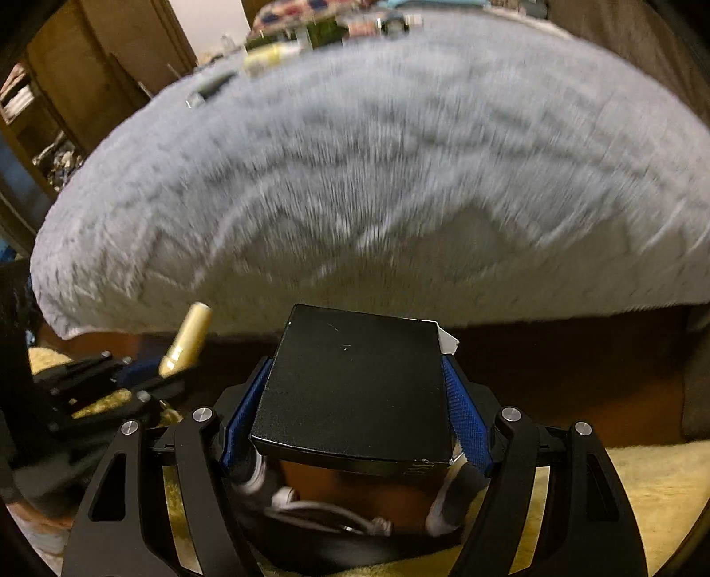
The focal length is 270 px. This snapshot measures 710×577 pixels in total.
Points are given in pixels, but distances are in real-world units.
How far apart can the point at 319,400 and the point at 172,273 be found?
144 mm

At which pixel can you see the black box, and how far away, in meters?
(355,386), 0.096 meters

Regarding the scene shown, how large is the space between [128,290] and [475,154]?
0.901 feet

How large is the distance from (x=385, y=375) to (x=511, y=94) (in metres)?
0.147

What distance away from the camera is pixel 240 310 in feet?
0.614

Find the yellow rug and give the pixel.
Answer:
(643, 484)

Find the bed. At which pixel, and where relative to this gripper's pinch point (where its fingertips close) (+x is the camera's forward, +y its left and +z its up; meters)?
[355,168], offset (-0.016, 0.001, 0.091)

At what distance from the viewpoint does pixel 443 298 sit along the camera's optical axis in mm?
154

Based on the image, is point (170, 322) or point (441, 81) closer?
point (441, 81)

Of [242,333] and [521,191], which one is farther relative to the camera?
[242,333]

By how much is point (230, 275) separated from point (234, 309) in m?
0.041

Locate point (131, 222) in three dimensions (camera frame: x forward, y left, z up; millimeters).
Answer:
(145, 162, 51)

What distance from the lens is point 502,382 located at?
1.474ft

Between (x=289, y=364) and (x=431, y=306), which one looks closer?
(x=289, y=364)

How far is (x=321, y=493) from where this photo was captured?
422 millimetres

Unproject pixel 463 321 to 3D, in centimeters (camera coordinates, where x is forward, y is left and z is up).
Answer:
(17.9, -7.7, -2.1)

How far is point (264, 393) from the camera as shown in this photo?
0.088 m

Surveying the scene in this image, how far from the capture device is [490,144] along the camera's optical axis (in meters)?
0.098

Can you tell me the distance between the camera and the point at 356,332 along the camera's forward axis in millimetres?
119

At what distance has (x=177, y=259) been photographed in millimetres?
151
